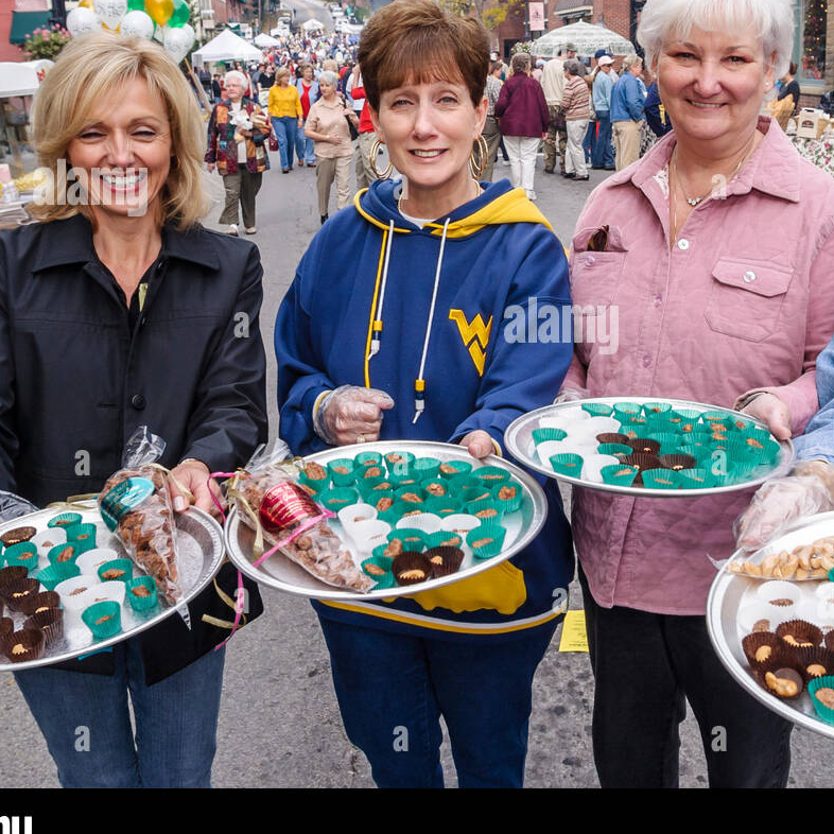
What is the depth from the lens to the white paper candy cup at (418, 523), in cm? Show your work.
Opposite edges: (397, 522), (442, 528)
True size parallel to the image plane ≈ 10.2 cm
Size in the image = √((442 − 397)² + (528 − 522)²) = 45 px
Focal length ≈ 980 px
Distance = focal length × true size ÷ size in the image = 980 × 10.2 ÷ 45 = 222.1 cm
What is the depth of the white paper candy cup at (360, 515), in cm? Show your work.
Opposite edges: (338, 519), (375, 509)
True size parallel to the image plane ≈ 8.8 cm
Size in the image = √((375 − 338)² + (519 − 509)²) = 38 px
Distance = focal length × true size ÷ size in the image = 980 × 8.8 ÷ 38 = 226.9 cm
